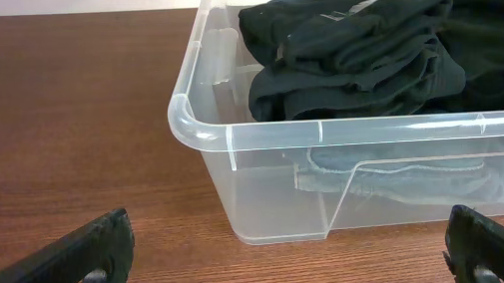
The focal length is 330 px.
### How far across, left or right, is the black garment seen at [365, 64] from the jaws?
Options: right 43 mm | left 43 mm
right 43 mm

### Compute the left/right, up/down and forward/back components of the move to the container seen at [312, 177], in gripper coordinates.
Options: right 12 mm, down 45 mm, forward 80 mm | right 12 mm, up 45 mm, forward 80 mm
right 12 mm, down 45 mm, forward 80 mm

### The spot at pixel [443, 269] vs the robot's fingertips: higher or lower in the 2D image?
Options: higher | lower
lower

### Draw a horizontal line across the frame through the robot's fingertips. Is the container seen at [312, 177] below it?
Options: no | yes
no

